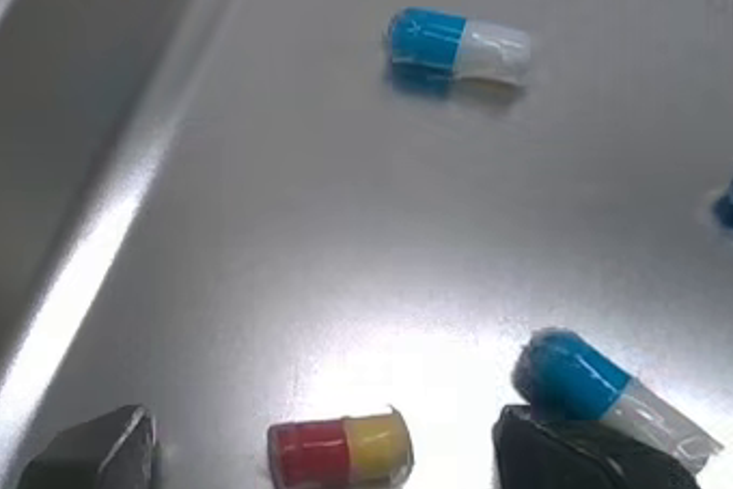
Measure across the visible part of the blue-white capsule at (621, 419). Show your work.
Physical span ≈ 2.4 cm
Opposite edges: (524, 347), (694, 472)
Span in pixels = √((694 − 524)² + (472 − 347)²) = 211 px
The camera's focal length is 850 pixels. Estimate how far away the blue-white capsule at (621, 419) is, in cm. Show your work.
Depth = focal length × physical span ÷ span in pixels = 850 × 2.4 ÷ 211 = 9.7 cm
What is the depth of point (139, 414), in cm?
10.5
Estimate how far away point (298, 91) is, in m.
0.126
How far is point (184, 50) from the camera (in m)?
0.129
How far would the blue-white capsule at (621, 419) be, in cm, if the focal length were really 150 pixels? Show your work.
Depth = focal length × physical span ÷ span in pixels = 150 × 2.4 ÷ 211 = 1.7 cm
